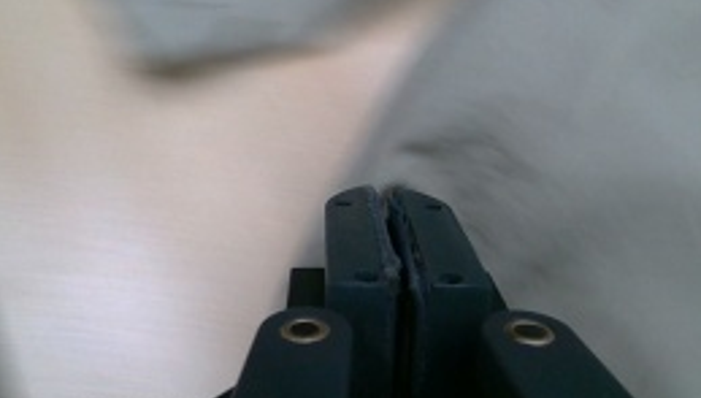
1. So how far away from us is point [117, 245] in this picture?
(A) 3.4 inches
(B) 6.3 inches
B
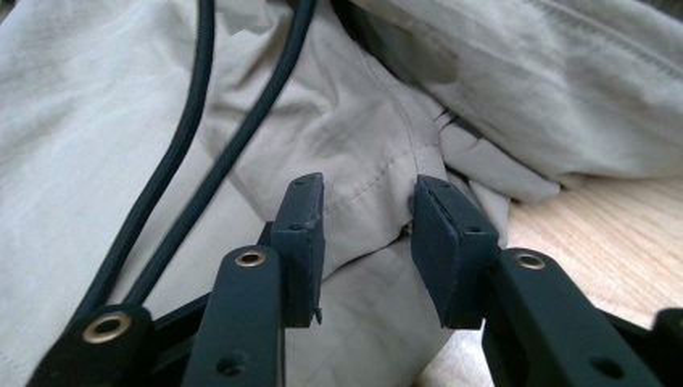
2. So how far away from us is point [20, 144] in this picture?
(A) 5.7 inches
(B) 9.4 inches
A
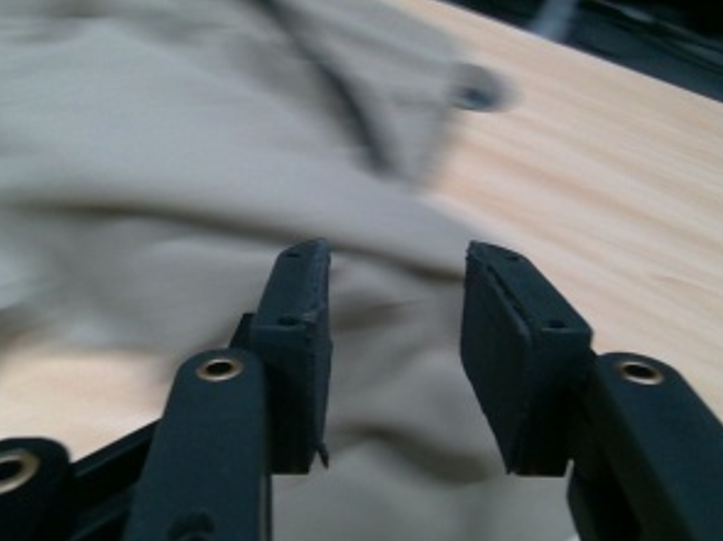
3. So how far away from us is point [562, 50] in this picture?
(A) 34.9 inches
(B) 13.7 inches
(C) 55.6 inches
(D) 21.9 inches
B
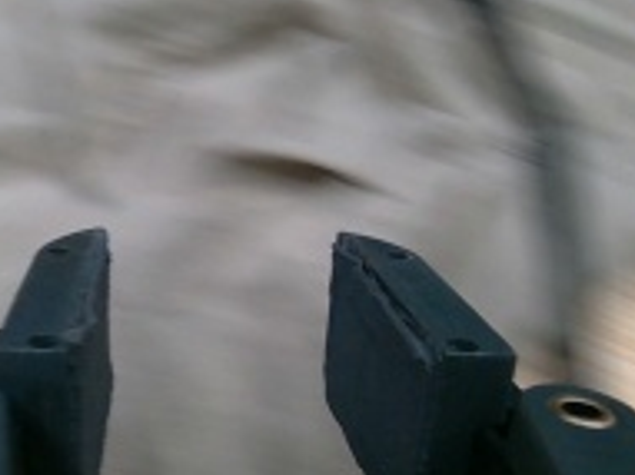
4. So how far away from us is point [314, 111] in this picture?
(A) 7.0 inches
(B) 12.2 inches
B
